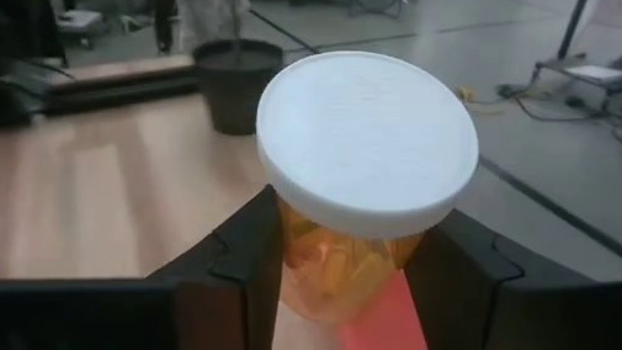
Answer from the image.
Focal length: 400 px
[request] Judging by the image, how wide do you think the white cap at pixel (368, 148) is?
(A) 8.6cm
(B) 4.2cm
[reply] B
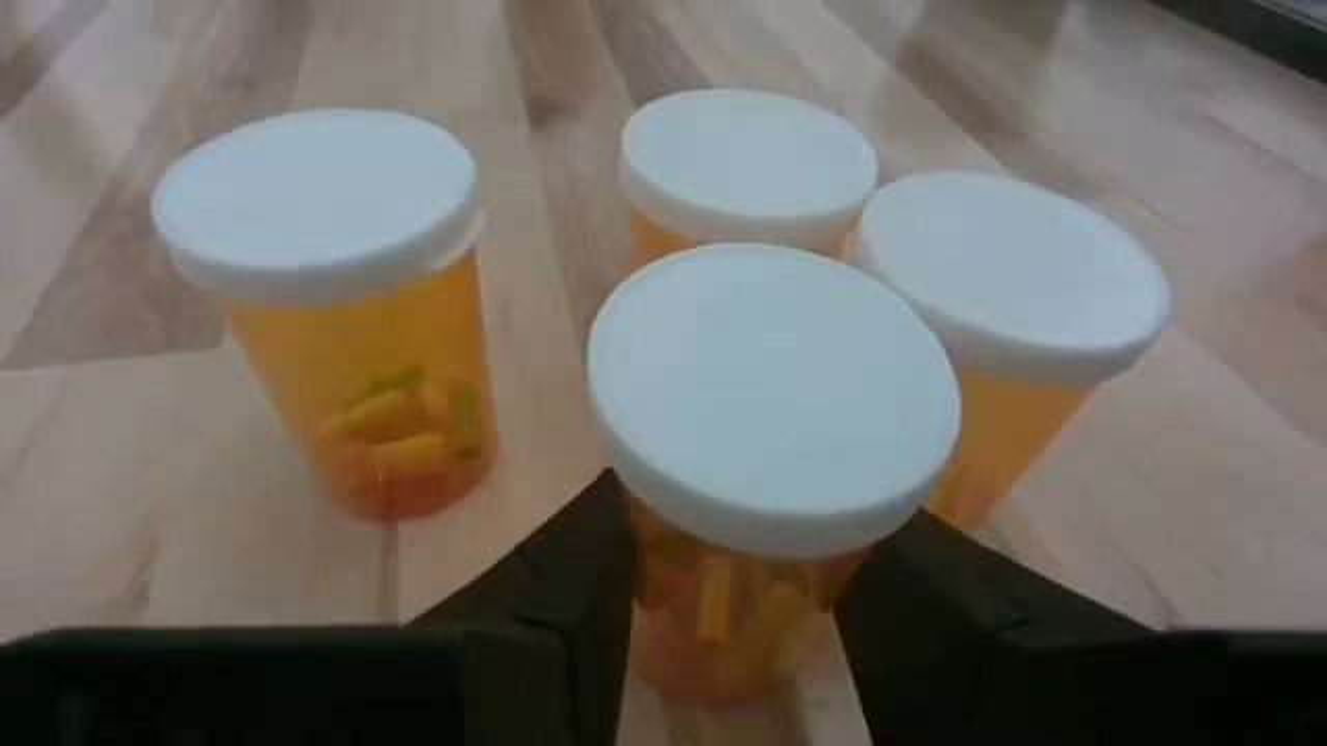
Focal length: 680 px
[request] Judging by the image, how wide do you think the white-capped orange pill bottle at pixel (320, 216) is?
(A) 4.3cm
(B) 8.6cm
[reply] A
